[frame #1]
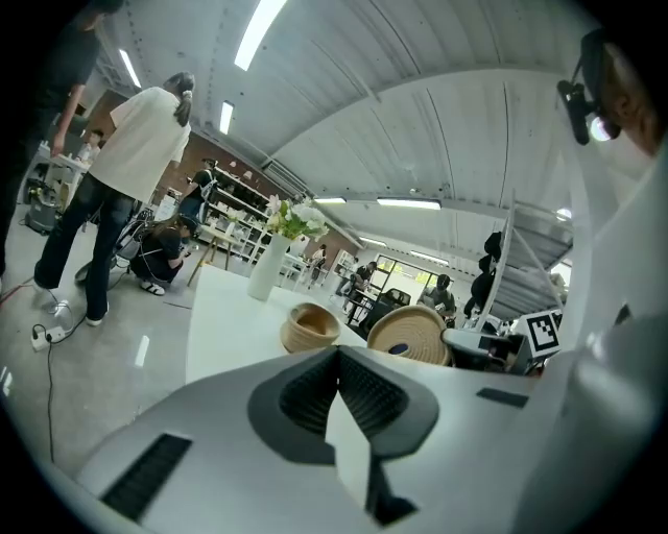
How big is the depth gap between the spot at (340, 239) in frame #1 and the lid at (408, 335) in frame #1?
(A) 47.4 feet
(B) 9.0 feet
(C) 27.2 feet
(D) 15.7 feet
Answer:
D
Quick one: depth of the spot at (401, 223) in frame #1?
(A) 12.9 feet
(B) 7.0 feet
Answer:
A
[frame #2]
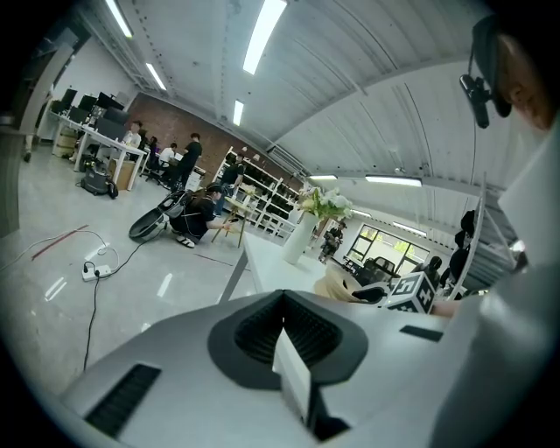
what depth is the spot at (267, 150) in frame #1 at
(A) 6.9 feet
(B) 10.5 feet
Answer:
B
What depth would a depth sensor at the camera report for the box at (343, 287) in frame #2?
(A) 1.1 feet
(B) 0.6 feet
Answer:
A
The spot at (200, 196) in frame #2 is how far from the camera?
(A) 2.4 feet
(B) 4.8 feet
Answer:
B
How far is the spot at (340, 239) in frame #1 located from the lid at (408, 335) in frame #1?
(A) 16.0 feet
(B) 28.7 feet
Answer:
A
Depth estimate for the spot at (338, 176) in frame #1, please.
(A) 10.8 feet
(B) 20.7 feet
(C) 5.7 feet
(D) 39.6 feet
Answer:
A
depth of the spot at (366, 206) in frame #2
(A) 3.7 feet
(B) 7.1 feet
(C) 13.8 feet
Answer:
C
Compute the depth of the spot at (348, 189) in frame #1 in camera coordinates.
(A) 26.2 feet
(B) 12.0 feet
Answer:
B
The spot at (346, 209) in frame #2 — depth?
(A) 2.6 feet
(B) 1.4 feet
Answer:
B
